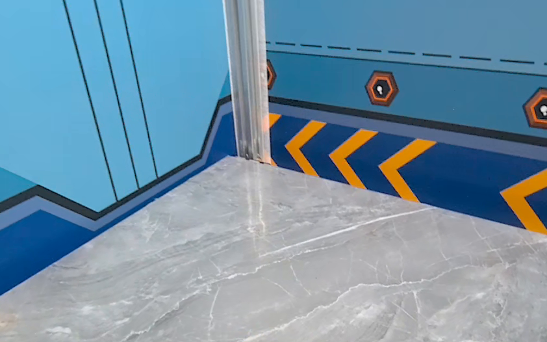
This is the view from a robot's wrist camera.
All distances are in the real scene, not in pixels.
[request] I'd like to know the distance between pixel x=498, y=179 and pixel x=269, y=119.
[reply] approximately 36 cm
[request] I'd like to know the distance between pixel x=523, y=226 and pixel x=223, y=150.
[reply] approximately 45 cm
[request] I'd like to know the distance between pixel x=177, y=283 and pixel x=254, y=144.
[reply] approximately 36 cm
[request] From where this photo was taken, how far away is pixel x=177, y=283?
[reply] approximately 44 cm
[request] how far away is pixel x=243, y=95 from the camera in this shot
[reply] approximately 73 cm
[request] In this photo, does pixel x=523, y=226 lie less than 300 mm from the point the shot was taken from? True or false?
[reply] false
